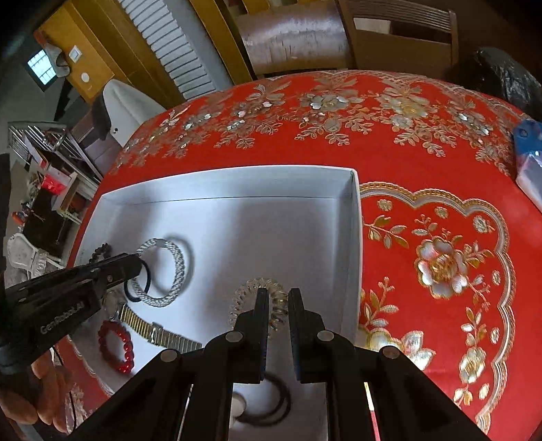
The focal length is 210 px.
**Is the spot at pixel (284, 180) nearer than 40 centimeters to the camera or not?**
Yes

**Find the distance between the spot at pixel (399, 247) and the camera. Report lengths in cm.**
About 13.0 centimeters.

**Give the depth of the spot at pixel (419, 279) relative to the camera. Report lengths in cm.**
About 11.5 centimeters.

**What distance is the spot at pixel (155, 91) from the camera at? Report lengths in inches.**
About 29.7 inches.

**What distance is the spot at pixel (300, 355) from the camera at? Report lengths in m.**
The spot at pixel (300, 355) sits about 0.064 meters away.

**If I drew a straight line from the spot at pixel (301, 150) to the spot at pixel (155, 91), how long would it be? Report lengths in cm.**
I get 96.7 centimeters.

